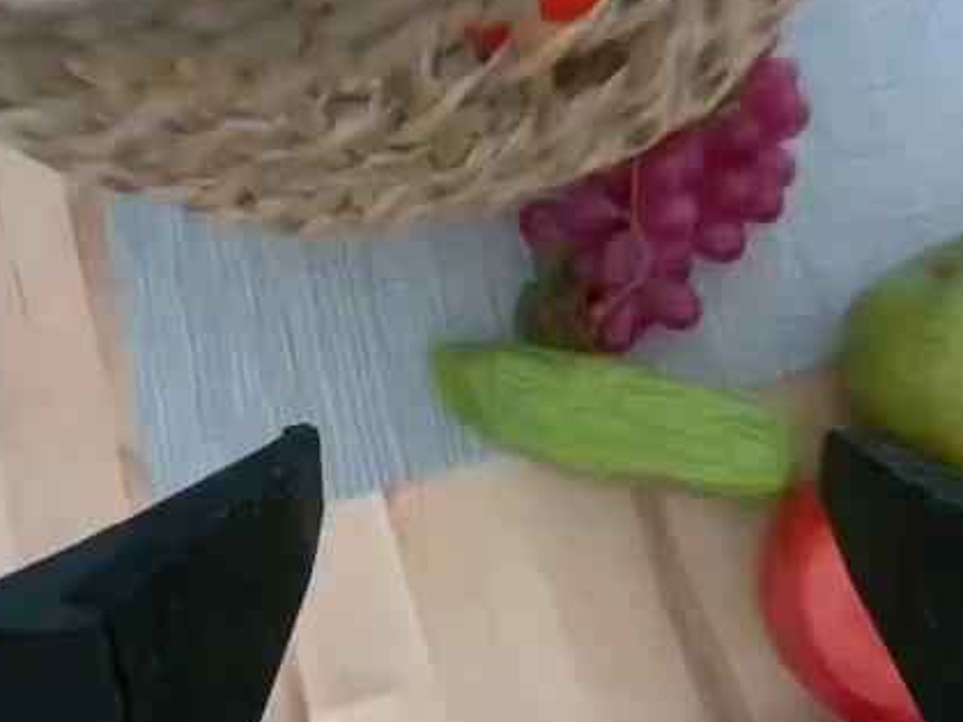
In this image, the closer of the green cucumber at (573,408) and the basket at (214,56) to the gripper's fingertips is the basket.
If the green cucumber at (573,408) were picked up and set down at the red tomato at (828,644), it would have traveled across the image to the right.
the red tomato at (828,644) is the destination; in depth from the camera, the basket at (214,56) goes farther
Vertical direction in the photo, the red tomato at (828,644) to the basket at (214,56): up.
